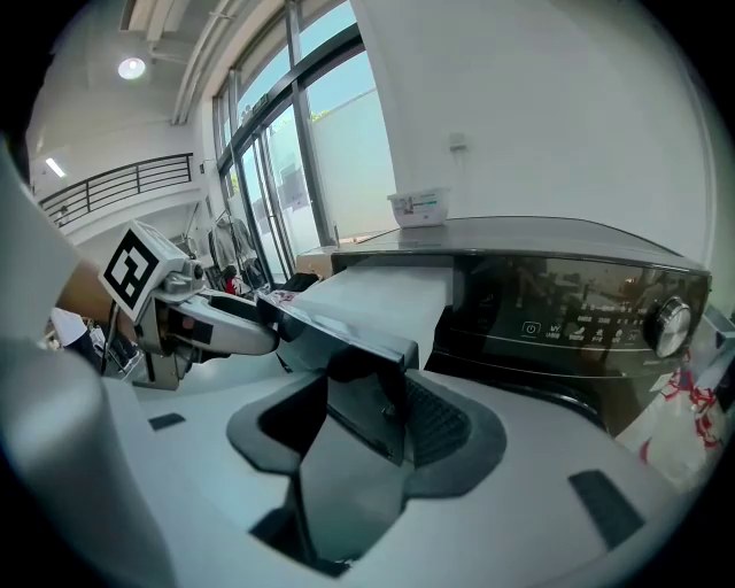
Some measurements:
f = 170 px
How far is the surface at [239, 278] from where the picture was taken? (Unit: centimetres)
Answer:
~247.5 cm
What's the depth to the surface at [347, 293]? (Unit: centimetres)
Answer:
~16.9 cm
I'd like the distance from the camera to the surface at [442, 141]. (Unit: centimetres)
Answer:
~69.3 cm
